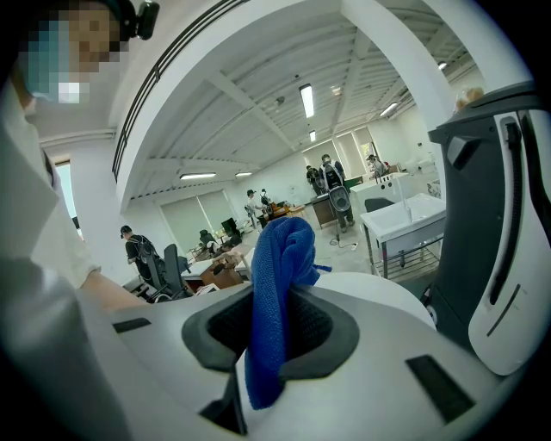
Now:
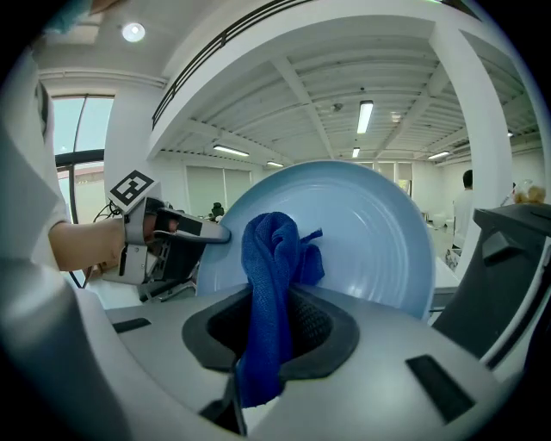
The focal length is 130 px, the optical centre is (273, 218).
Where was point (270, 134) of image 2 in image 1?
[229, 147]
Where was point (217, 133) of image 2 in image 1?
[179, 164]
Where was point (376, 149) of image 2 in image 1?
[330, 126]
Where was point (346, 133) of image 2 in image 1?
[297, 121]
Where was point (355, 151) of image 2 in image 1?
[312, 134]
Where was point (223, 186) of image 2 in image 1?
[202, 213]
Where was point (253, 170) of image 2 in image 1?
[225, 187]
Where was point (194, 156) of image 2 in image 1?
[164, 193]
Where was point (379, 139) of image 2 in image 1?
[329, 115]
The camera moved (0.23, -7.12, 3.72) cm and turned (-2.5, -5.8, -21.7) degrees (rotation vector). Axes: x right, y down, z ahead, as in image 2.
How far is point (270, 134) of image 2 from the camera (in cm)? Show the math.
Match in image 1: (229, 147)
Lens distortion: too large to triangulate
Estimated depth ~ 304.2 cm
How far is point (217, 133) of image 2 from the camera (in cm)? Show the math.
Match in image 1: (179, 164)
Lens distortion: too large to triangulate
Estimated depth ~ 248.8 cm
